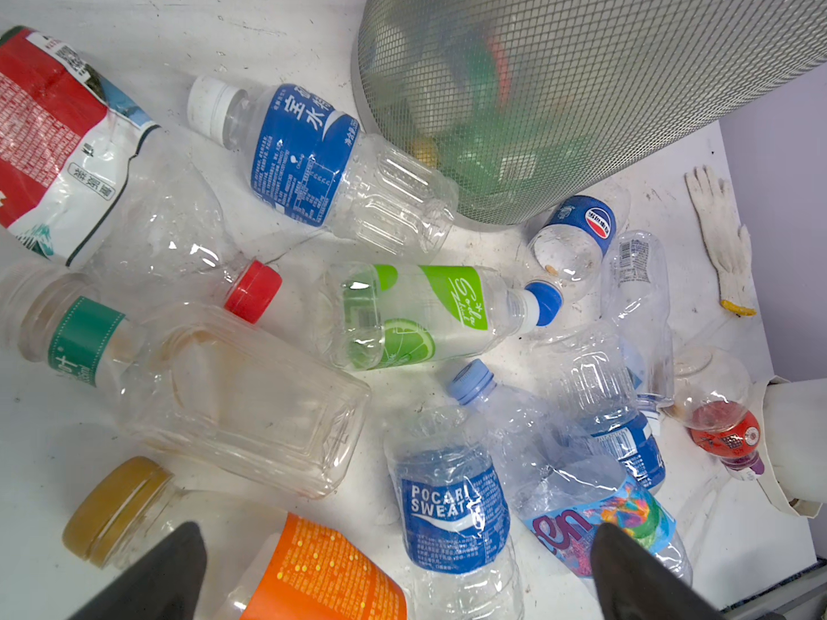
Q1. Suppose a gust pushed the orange-labelled bottle at (315, 595) leftward in the camera's view. Would that bring it nearer to the crumpled Pocari Sweat bottle at (450, 524) side to side?
A1. No.

Q2. Starting your eye at the orange-labelled bottle at (315, 595) in the image and moving it to the crumpled Pocari Sweat bottle at (450, 524), does your gaze move left or right?
A2. Right.

